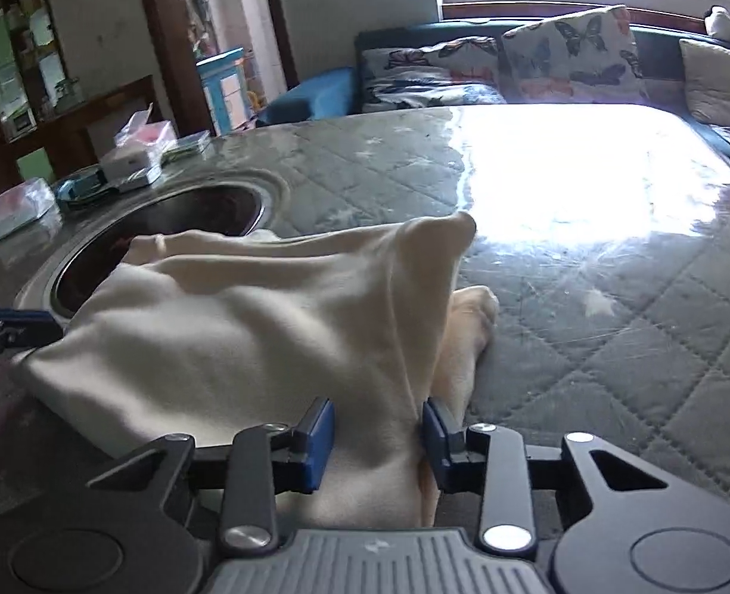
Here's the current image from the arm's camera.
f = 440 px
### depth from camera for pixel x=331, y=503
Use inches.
The camera is 5 inches from pixel x=331, y=503.

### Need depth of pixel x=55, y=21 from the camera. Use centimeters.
About 204 centimeters from the camera.

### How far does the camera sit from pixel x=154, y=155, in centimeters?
The camera is 59 centimeters from pixel x=154, y=155.

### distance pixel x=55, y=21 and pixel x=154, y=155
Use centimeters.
Just about 290 centimeters.

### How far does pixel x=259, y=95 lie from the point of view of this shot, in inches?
About 163 inches.

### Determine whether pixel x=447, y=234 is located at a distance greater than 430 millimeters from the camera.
nope

